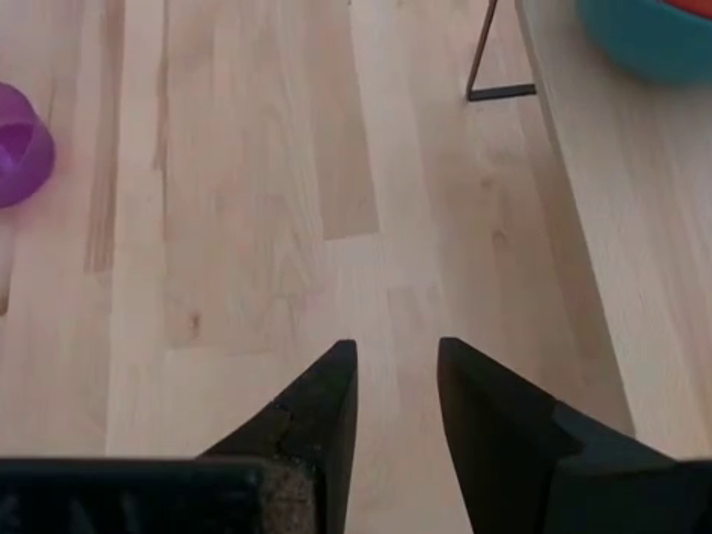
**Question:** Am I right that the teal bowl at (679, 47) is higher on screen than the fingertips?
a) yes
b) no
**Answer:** a

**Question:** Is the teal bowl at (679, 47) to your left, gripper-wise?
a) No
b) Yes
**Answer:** a

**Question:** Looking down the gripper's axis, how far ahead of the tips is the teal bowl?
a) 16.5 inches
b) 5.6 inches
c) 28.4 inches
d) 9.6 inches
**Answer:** b

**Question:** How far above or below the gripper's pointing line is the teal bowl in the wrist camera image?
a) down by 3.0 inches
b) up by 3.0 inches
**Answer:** b

